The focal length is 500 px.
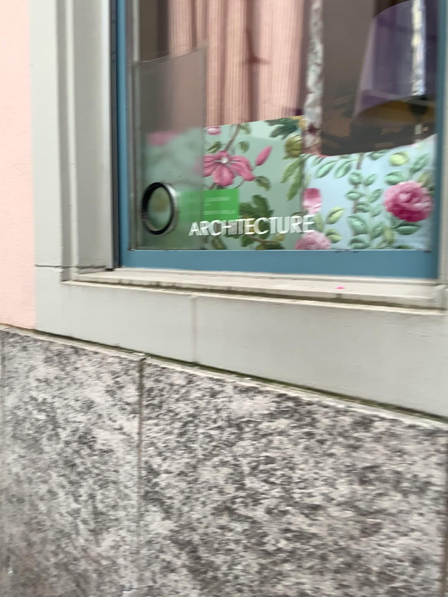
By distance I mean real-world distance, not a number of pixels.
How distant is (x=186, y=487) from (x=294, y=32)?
1.14 m

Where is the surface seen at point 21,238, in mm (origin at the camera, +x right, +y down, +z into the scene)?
(-550, -147, 1352)

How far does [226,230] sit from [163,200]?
239 mm

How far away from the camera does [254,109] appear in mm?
1458

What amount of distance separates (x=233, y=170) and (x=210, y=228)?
0.18 meters

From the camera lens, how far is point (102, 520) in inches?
44.7

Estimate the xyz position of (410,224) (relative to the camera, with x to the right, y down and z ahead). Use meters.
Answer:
(0.33, -0.12, 0.88)

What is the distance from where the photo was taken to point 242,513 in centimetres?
86

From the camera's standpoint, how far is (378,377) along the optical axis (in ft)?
2.35

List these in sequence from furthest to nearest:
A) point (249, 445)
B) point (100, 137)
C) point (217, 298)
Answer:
point (100, 137) → point (217, 298) → point (249, 445)

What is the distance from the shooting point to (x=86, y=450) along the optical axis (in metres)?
1.16

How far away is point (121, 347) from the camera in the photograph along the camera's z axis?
3.60ft

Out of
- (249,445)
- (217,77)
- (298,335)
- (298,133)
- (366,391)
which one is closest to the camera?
(366,391)

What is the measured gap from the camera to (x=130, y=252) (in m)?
1.33

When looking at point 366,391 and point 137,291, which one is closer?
point 366,391

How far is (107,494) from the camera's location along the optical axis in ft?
3.68

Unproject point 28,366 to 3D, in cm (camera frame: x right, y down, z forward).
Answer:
(-52, 20, 132)

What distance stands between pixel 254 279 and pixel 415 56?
488 mm

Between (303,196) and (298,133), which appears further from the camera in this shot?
(298,133)

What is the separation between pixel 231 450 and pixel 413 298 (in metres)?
0.41

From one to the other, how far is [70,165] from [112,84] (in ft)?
0.83

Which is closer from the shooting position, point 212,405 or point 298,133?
point 212,405

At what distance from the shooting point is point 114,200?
4.37ft
